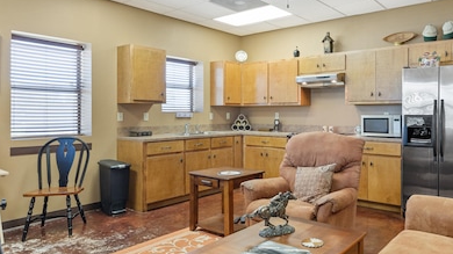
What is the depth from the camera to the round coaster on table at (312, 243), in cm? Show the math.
Edges: (301, 242), (323, 242)
Actual span parallel to the image plane ≈ 13.3 cm
Apparent span = 323 - 301 = 22 px
Focal length ≈ 340 px
Depth = focal length * actual span / apparent span = 340 * 13.3 / 22 = 205.5 cm
